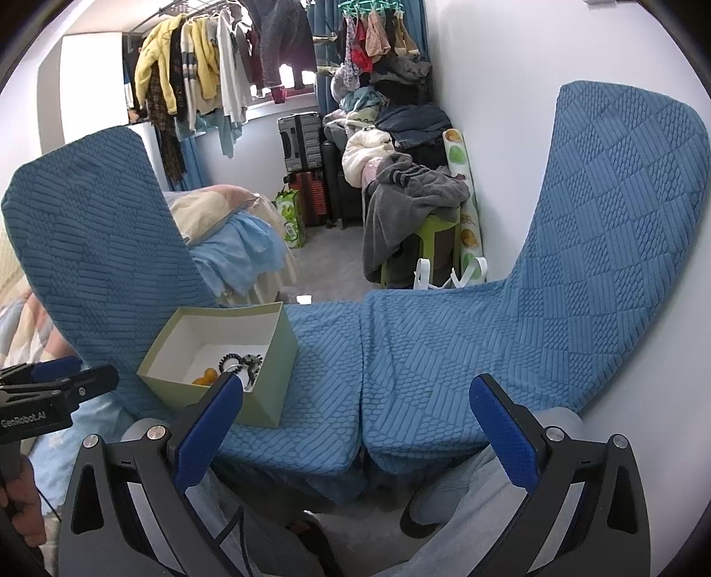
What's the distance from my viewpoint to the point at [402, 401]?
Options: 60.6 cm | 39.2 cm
39.2 cm

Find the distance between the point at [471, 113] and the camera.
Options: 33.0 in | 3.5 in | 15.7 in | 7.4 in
33.0 in

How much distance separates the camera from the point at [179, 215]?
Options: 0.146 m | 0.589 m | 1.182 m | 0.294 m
0.589 m

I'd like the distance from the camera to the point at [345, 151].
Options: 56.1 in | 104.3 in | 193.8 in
56.1 in

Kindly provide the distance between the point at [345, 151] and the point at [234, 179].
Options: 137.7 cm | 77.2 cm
137.7 cm

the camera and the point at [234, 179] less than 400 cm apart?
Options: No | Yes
Yes

